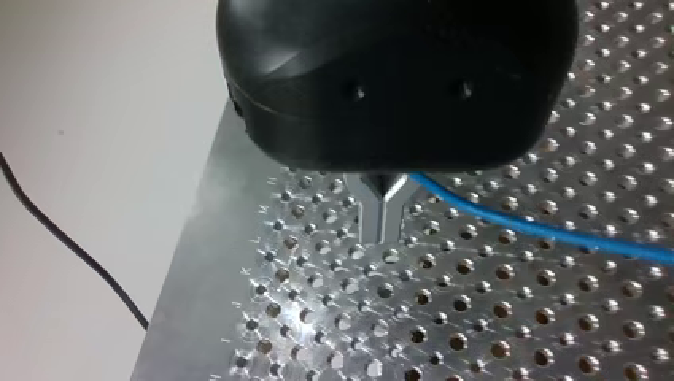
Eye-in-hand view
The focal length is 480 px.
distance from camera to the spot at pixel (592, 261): 247 mm
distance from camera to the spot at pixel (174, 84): 370 mm
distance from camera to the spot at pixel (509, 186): 274 mm
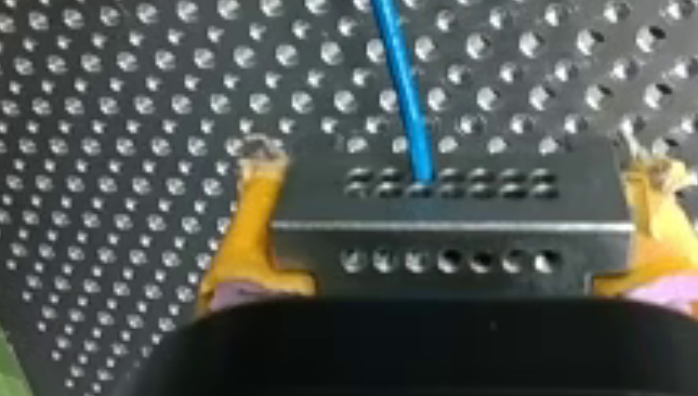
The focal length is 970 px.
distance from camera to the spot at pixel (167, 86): 410 mm
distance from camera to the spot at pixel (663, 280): 112 mm
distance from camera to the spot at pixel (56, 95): 446 mm
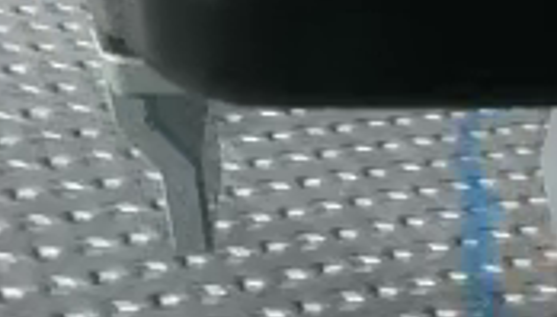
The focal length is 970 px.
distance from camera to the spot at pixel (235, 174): 347 mm
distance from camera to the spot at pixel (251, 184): 344 mm
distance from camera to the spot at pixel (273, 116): 381 mm
